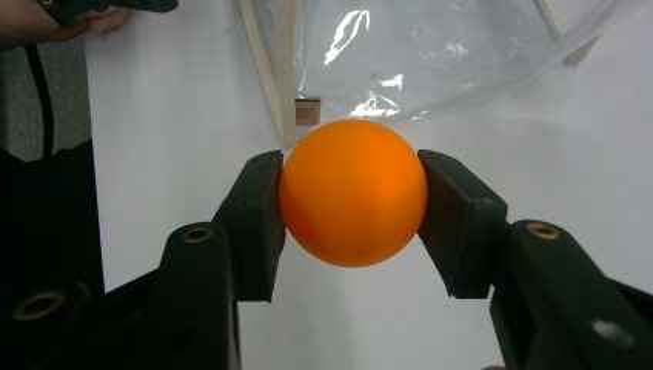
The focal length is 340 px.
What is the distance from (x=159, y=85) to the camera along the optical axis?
11.45 inches

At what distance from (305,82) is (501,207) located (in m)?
0.24

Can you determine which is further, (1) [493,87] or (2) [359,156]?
(1) [493,87]

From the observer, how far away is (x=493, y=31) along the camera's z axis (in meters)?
0.28

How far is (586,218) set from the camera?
0.25 metres

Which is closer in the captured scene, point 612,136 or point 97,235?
point 612,136

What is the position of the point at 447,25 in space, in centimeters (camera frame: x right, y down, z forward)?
(10.4, -13.6, 28.4)

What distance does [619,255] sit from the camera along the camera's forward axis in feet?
0.79

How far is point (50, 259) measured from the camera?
1.209ft

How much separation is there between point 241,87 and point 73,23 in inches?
4.60

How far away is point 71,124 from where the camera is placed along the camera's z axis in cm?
100.8

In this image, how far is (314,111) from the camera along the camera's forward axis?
0.23 m

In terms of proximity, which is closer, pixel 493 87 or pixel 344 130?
pixel 344 130

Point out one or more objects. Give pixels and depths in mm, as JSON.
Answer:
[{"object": "white table", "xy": [177, 116], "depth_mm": 284}, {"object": "orange ball", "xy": [353, 202], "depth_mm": 87}]

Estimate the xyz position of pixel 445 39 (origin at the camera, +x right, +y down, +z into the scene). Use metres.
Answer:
(0.101, -0.123, 0.282)

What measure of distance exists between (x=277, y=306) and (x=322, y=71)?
0.19 m

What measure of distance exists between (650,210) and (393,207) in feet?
0.89

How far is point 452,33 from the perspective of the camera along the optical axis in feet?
0.93
